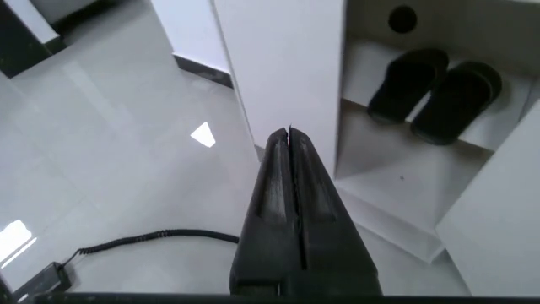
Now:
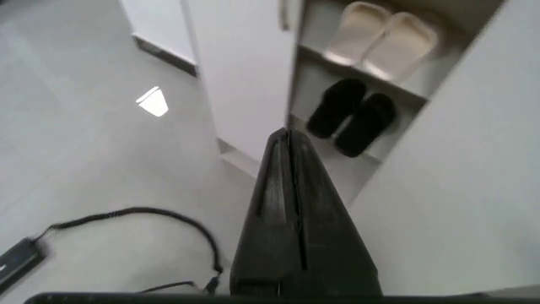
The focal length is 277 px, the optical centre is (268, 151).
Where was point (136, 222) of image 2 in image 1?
[167, 247]
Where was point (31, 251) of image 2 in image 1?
[57, 277]
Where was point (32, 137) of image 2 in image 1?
[77, 158]
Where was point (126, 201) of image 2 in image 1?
[158, 223]
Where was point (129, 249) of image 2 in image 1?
[157, 279]
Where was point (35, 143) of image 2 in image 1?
[79, 164]
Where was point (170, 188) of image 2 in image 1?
[205, 208]
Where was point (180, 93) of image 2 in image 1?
[220, 107]
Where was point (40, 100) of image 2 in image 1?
[89, 124]
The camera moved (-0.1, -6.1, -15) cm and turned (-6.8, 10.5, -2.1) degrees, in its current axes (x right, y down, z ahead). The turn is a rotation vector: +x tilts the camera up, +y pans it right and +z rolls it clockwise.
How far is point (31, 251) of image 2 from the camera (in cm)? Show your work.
In image 1: (57, 277)
Lens distortion: small
Without the rotation = (57, 277) rotated by (6.8, -10.5, 2.1) degrees = (-28, 248)
Disparity in x = -28 - 31 = -59 px
Pixels from centre = -28 - 268 = -296 px
Depth = (focal length * move right - pixels from centre * move ahead) / disparity = (277 * (-0.1) - (-296) * (-15)) / (-59) = (-27.7 - 4440) / (-59) = -4467.7 / (-59) = 75.7 cm
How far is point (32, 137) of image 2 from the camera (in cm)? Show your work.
In image 1: (77, 158)
Lens distortion: small
Without the rotation = (77, 158) rotated by (6.8, -10.5, 2.1) degrees = (-11, 114)
Disparity in x = -11 - 32 = -43 px
Pixels from centre = -11 - 268 = -279 px
Depth = (focal length * move right - pixels from centre * move ahead) / disparity = (277 * (-0.1) - (-279) * (-15)) / (-43) = (-27.7 - 4185) / (-43) = -4212.7 / (-43) = 98.0 cm
